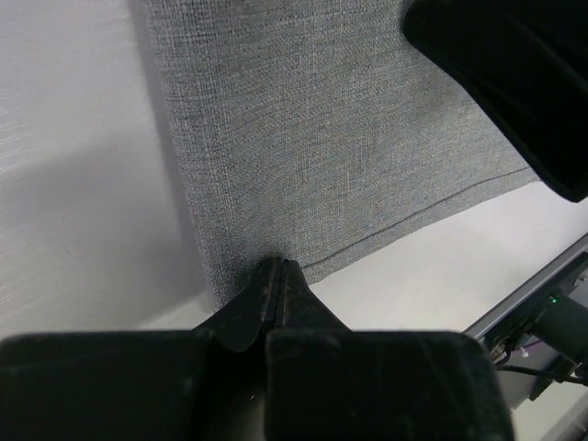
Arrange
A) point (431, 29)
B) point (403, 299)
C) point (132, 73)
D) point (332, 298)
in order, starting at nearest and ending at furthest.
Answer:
point (132, 73)
point (431, 29)
point (332, 298)
point (403, 299)

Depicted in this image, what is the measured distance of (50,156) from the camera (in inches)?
3.51

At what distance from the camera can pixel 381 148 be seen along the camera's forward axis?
153 mm

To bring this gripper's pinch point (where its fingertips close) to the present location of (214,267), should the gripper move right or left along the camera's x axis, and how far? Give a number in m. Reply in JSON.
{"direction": "left", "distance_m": 0.024}

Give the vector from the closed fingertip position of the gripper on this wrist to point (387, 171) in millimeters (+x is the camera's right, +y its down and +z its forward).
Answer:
(47, -41, 13)

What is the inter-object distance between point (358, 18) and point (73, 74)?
0.09 m

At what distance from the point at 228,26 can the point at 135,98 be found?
0.102 ft

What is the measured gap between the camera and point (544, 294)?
16.85 inches

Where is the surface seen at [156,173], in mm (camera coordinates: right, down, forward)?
(-41, -16, 106)

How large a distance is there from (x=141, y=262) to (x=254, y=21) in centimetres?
8.2

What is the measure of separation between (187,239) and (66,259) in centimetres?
3.6

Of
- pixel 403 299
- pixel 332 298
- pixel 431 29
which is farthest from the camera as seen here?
pixel 403 299

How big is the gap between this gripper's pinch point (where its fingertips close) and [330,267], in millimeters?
33

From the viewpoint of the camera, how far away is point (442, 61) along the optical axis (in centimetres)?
11.7

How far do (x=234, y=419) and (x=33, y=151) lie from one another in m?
0.08

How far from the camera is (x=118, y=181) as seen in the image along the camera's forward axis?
102 millimetres

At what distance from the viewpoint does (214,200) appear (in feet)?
0.39

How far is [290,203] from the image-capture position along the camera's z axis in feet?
0.46

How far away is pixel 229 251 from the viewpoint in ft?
0.43

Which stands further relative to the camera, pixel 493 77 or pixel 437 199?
pixel 437 199

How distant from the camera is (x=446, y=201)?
20.4cm

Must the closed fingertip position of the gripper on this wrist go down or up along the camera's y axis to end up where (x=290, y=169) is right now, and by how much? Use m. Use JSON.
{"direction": "up", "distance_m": 0.037}

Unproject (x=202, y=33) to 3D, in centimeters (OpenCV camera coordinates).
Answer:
(-2.4, -5.0, 9.2)

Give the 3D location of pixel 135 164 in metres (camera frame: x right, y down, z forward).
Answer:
(-0.046, -0.017, 0.102)

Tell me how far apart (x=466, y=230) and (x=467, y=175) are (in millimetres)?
53

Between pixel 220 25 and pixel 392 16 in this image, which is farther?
pixel 392 16

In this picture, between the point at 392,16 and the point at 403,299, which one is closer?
the point at 392,16
